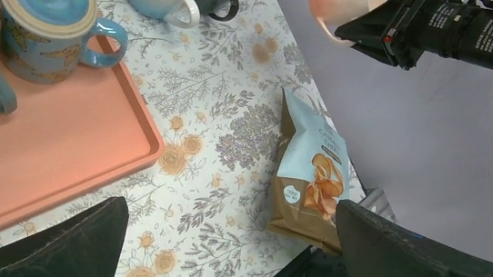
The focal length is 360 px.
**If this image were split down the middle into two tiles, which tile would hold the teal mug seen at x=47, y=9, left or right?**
Left.

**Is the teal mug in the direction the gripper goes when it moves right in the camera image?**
No.

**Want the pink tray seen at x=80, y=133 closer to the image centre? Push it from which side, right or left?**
Left.

